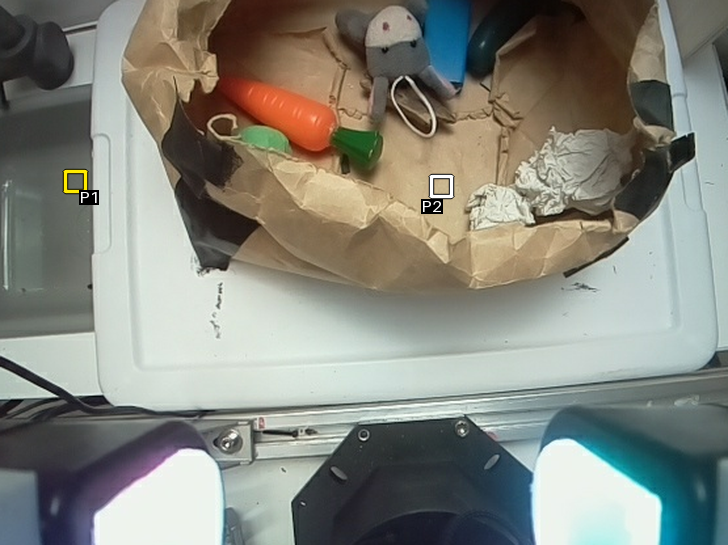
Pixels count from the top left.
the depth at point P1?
296 millimeters
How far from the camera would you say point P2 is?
298 millimeters
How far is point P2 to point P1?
256 millimeters
